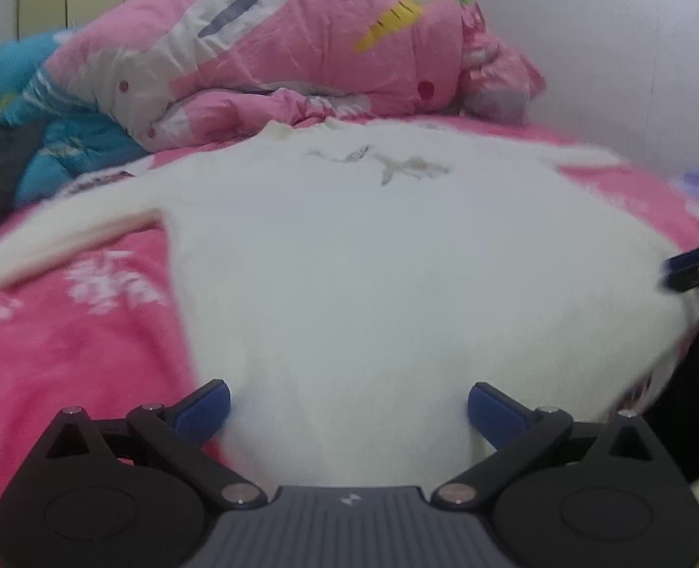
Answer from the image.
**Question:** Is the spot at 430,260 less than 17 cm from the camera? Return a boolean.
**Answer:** false

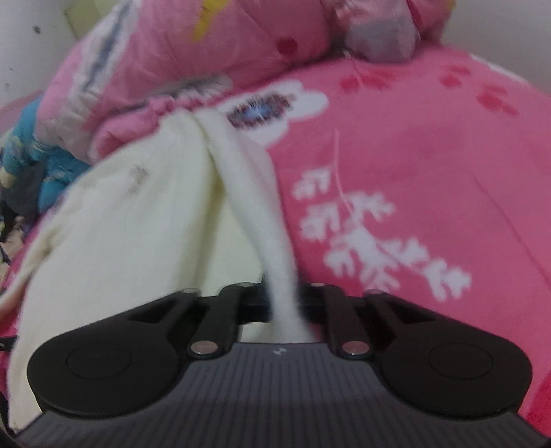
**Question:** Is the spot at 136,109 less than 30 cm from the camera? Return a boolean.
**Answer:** false

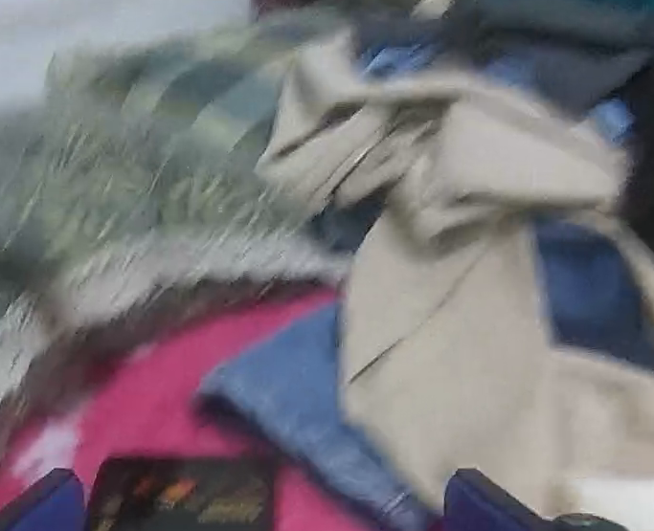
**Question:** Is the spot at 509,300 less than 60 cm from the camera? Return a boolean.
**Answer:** true

